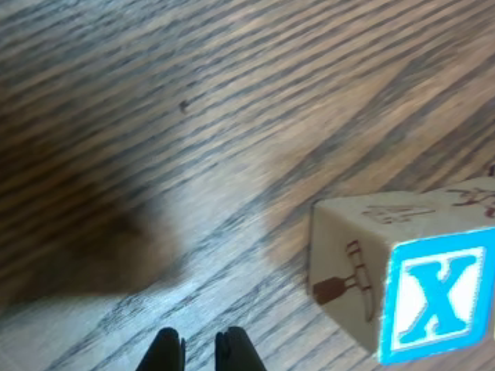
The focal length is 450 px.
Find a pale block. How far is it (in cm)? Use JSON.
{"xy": [403, 260], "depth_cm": 9.2}
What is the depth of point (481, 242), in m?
0.10
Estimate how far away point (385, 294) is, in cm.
9.3
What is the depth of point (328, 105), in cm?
11.2
